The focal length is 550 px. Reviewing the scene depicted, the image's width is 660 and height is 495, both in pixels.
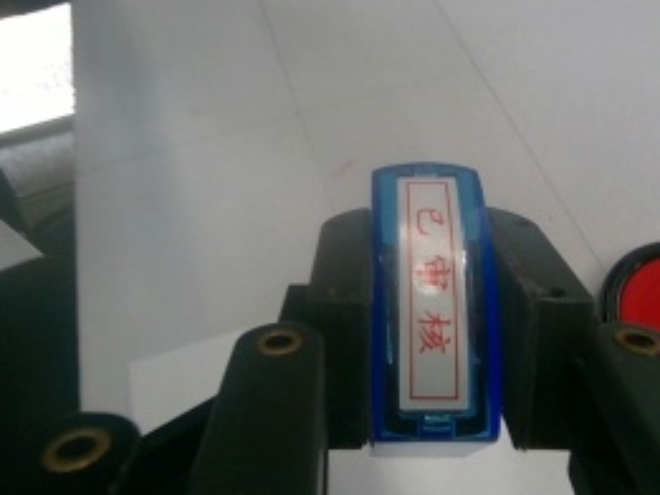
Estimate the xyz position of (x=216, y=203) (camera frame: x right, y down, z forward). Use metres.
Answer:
(-0.049, -0.020, 0.245)

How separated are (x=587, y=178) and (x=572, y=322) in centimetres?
17.9

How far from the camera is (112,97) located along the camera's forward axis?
11.27 inches

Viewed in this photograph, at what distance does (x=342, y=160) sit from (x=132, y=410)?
5.16 inches

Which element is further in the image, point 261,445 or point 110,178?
point 110,178

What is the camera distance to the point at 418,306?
0.283 feet

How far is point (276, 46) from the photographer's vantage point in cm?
29.2

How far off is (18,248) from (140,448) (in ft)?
0.868

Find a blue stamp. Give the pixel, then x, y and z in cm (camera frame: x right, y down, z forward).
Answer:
[433, 314], at (1.6, 1.0, 8.6)

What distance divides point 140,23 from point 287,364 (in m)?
0.301

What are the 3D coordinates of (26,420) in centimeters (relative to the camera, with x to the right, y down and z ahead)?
(-11.1, 6.4, 21.5)

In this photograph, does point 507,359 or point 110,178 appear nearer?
point 507,359

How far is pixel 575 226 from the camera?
217 millimetres

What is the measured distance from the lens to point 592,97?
250mm

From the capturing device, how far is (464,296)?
0.086m

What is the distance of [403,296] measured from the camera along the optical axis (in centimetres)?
8.7

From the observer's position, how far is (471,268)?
3.45 inches

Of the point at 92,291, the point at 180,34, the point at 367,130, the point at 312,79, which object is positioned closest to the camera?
the point at 92,291
